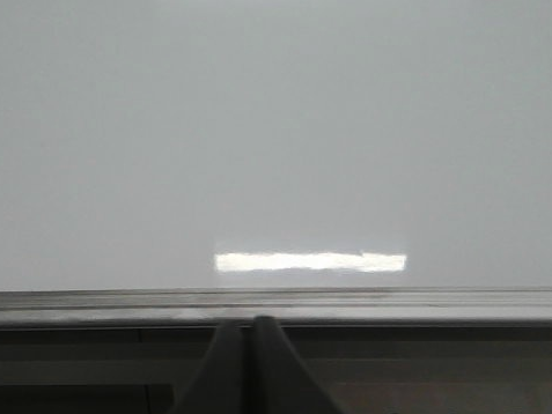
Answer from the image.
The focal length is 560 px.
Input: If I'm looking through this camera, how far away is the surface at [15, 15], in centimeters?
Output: around 32.4 cm
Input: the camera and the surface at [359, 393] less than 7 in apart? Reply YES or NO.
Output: NO
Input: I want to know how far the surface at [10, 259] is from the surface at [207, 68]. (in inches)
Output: around 6.3 in
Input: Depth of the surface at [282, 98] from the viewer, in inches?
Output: around 12.7 in
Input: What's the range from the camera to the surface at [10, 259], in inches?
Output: around 12.8 in
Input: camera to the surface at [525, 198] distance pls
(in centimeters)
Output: around 32.1 cm
